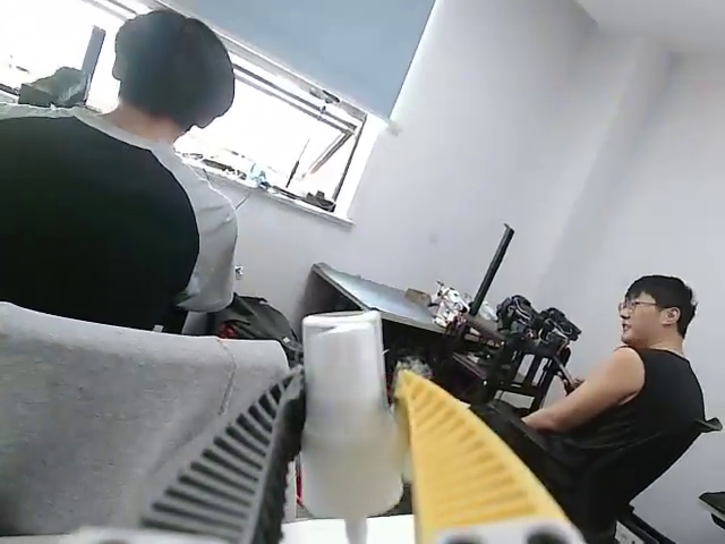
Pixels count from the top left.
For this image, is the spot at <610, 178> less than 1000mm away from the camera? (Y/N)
N

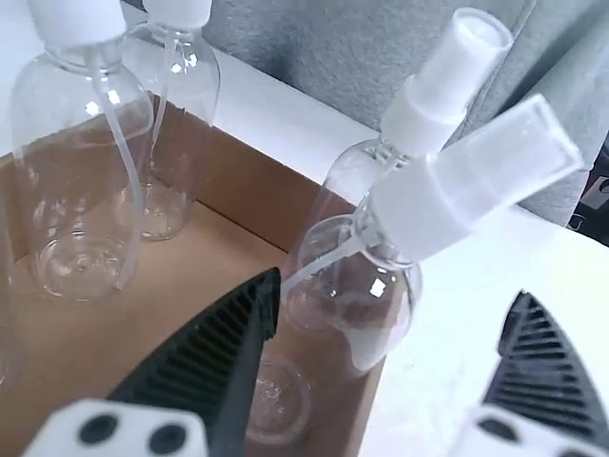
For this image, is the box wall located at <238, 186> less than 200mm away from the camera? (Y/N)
N

